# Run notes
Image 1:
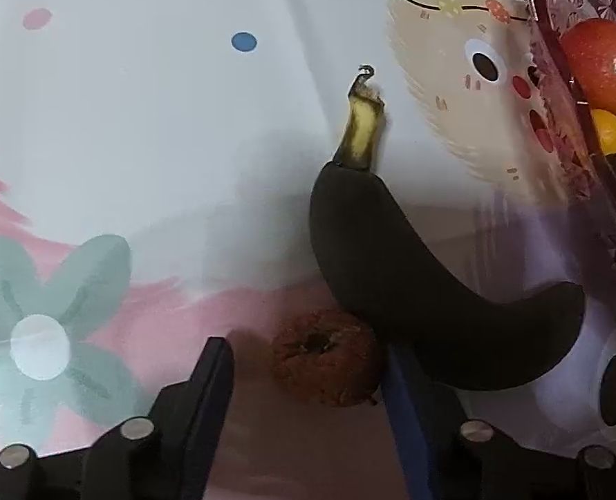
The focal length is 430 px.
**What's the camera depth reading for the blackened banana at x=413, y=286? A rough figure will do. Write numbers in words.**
one hundred twenty-six millimetres

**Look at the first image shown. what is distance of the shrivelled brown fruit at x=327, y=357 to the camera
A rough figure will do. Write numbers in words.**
one hundred fifteen millimetres

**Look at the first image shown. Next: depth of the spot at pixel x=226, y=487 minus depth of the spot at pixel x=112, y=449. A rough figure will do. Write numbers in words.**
fifty-one millimetres

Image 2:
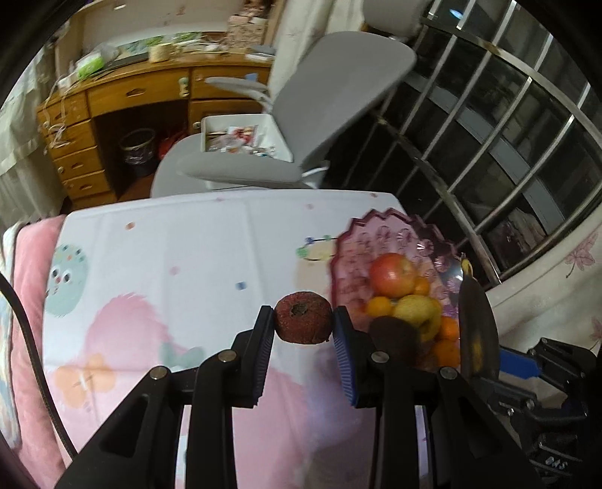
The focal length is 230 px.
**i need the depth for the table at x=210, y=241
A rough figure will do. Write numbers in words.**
three hundred three millimetres

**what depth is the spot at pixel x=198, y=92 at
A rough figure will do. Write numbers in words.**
seven hundred seventeen millimetres

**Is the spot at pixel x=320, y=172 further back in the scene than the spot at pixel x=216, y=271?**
yep

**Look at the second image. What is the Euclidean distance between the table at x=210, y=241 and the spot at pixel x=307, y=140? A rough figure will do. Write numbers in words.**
three hundred fifty-four millimetres

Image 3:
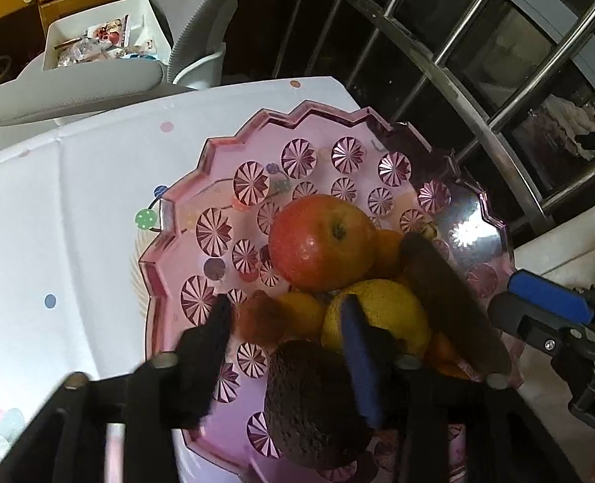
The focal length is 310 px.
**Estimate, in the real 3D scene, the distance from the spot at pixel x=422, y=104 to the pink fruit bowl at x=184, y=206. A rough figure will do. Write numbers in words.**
three hundred seventy-seven millimetres

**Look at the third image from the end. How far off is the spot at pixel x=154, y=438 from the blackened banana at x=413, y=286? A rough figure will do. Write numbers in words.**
eighty-four millimetres

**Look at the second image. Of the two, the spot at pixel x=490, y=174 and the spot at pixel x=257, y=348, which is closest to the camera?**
the spot at pixel x=257, y=348

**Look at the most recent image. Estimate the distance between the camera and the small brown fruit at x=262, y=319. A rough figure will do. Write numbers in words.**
one hundred seventy-eight millimetres

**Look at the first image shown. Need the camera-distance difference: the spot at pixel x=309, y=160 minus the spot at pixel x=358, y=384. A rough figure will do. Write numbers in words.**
forty-one millimetres

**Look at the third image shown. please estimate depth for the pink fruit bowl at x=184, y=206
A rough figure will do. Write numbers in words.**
one hundred fifty-seven millimetres

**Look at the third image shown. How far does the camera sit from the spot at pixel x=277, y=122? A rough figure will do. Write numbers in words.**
one hundred ninety-eight millimetres

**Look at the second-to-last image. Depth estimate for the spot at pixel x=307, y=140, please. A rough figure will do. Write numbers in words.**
five hundred five millimetres

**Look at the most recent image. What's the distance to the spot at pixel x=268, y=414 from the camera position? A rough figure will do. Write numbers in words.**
one hundred thirty-one millimetres

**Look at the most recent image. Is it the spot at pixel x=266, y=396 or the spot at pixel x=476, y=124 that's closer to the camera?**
the spot at pixel x=266, y=396

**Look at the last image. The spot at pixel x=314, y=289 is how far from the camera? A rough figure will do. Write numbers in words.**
one hundred ninety millimetres

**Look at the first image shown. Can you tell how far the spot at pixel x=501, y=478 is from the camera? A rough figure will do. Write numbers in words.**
sixty-three millimetres

